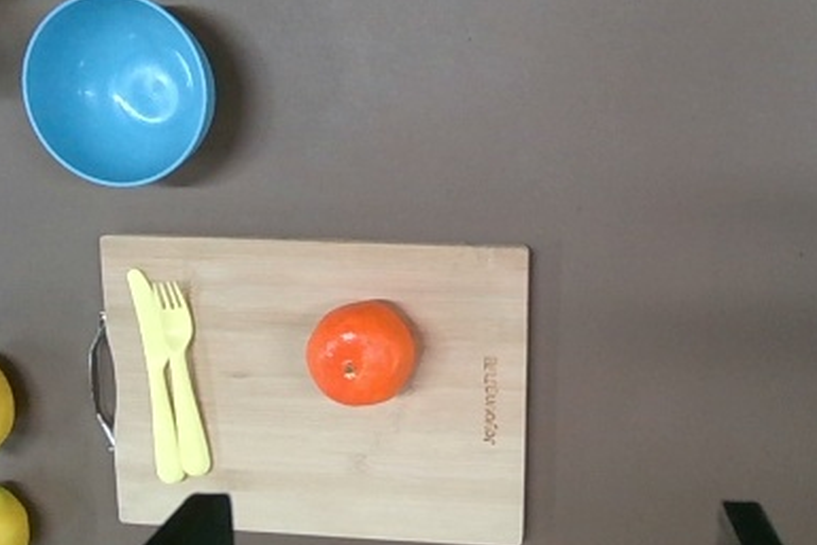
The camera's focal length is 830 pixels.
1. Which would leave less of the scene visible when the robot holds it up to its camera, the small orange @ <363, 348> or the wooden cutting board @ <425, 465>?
The wooden cutting board.
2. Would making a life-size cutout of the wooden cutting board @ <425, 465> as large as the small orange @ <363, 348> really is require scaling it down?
Yes.
